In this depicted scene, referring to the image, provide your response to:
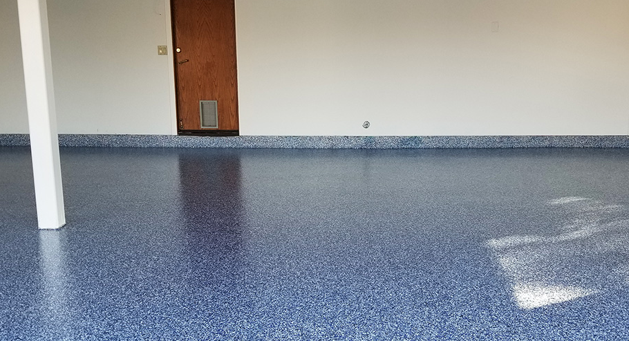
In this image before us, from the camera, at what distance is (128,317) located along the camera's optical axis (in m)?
3.05

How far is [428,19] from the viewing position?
7.42m

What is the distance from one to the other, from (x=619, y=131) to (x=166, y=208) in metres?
5.87

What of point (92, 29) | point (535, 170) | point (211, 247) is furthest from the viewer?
point (92, 29)

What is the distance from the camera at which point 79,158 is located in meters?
7.07

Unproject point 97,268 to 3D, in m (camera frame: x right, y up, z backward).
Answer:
(-1.34, -0.61, -3.70)

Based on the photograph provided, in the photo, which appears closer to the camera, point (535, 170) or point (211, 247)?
point (211, 247)

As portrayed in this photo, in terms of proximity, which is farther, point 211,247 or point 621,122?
point 621,122

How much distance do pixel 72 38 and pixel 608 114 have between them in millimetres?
6923

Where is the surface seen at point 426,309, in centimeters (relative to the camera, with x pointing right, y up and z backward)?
(58, -72, -313)

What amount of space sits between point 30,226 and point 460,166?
4.36m

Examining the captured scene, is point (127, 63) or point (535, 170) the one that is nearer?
point (535, 170)

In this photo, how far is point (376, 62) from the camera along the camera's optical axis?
755 cm

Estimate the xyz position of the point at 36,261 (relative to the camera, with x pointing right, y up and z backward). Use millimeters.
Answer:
(-1777, -579, -3822)

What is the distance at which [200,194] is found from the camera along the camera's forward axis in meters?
5.48

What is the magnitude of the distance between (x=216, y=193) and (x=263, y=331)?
278 cm

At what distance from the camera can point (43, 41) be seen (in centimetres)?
416

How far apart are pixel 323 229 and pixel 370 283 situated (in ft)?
3.42

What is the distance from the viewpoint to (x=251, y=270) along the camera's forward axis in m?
3.67

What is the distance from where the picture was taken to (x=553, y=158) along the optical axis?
7094mm

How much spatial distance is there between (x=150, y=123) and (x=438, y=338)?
5.88m

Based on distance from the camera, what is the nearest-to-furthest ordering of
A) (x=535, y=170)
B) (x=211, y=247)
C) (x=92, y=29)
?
(x=211, y=247) < (x=535, y=170) < (x=92, y=29)

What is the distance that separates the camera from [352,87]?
762 centimetres
